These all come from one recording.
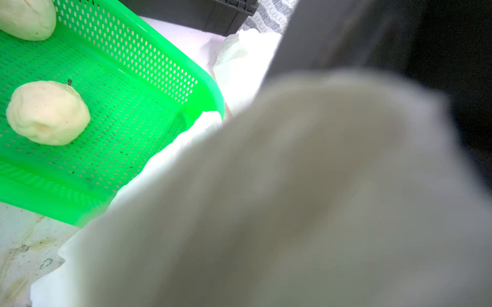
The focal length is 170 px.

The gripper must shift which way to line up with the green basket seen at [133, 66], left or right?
Left

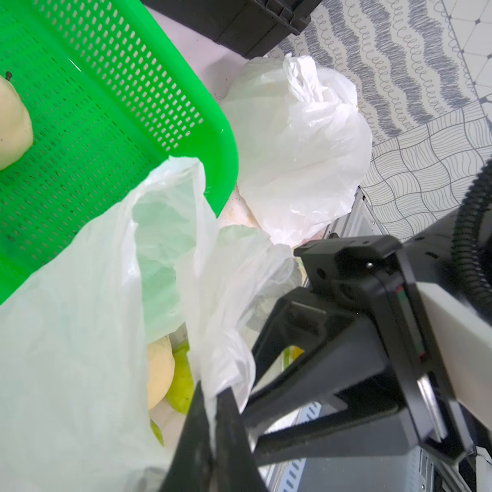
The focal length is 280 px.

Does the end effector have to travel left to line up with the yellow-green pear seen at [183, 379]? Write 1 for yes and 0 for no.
1

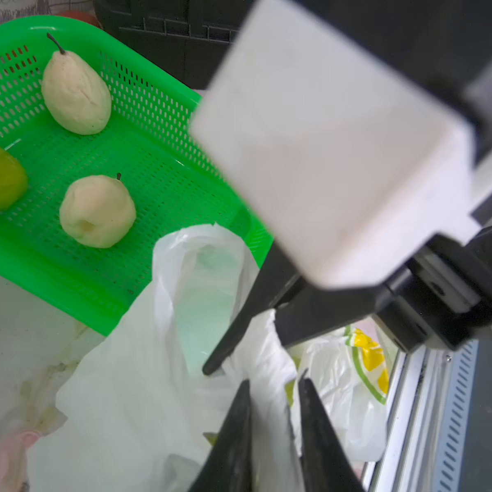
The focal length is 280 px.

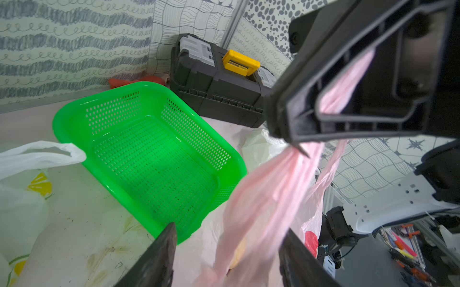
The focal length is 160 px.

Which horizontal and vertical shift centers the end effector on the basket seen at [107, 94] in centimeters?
Left 26.9 centimetres; up 0.9 centimetres

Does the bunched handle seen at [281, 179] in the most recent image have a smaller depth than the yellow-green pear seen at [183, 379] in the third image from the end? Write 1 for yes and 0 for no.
1

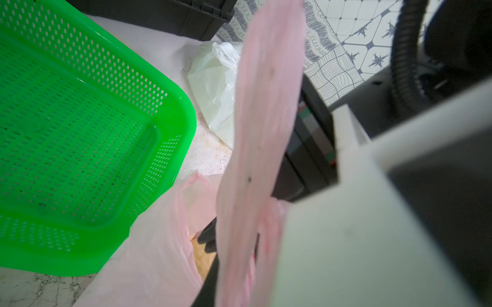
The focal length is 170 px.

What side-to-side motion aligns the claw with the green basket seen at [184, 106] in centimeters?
Left 10.4 centimetres

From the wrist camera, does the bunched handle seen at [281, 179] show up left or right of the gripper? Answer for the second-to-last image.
Right

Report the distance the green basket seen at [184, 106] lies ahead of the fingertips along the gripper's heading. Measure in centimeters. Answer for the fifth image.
Roughly 24.3 centimetres

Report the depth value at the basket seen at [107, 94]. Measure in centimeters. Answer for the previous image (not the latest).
Roughly 36.3 centimetres

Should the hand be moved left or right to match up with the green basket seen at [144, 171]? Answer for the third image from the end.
Left

